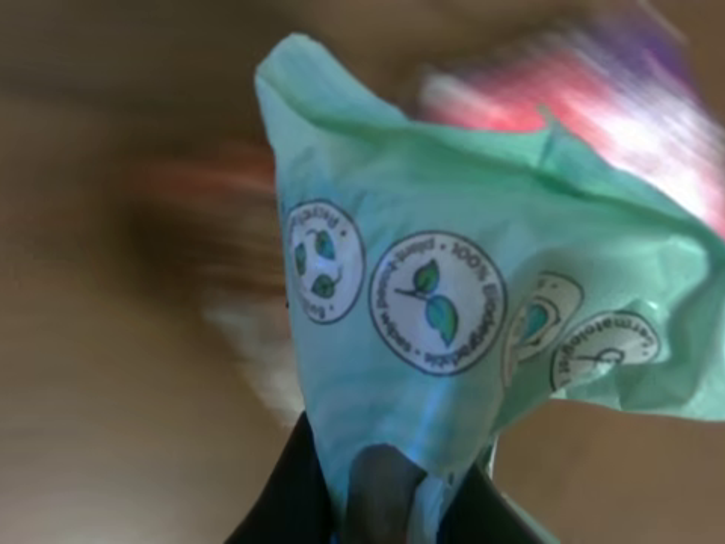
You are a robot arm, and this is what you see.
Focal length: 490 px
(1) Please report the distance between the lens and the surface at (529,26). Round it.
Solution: 25 centimetres
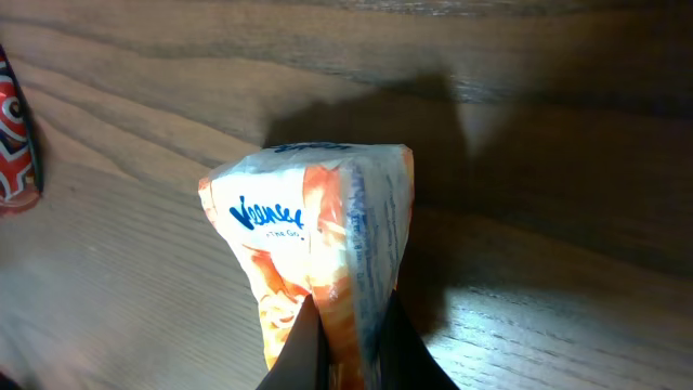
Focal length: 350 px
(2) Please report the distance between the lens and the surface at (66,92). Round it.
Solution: 15 centimetres
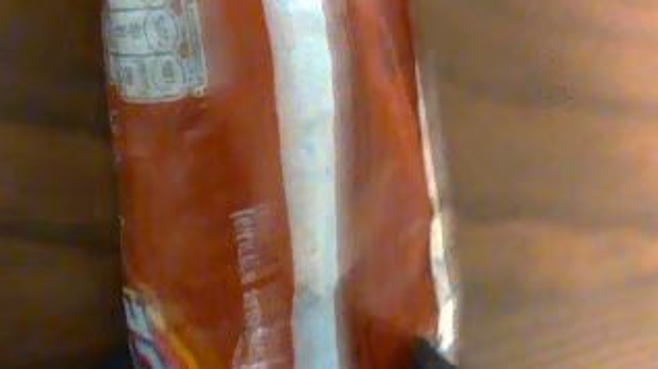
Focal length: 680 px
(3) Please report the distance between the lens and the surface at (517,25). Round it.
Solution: 14 centimetres
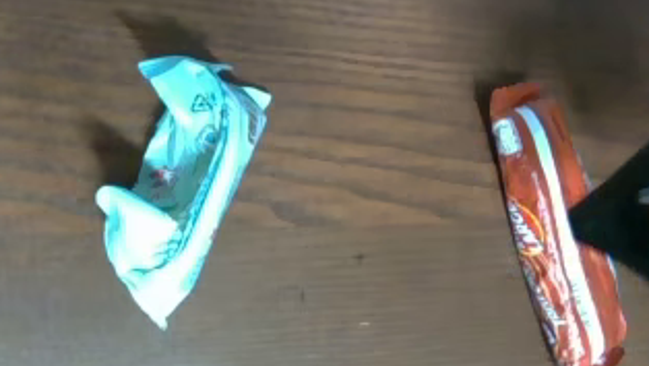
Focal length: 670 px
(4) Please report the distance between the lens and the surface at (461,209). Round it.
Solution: 39 centimetres
